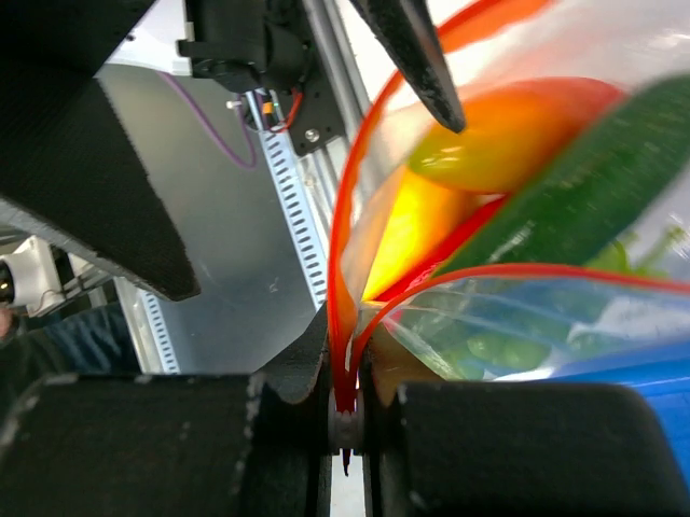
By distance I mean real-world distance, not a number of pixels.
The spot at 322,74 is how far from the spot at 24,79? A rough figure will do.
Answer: 14 inches
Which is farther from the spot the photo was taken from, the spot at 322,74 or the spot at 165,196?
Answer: The spot at 165,196
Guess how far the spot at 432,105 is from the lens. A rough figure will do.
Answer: 4 inches
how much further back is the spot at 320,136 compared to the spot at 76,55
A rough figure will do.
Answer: 13 inches
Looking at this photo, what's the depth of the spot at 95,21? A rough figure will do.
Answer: 5 inches
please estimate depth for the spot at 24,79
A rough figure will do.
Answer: 5 inches
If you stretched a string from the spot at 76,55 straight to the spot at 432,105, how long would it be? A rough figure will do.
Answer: 4 inches
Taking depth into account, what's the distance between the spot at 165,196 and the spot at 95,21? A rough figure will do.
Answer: 23 inches
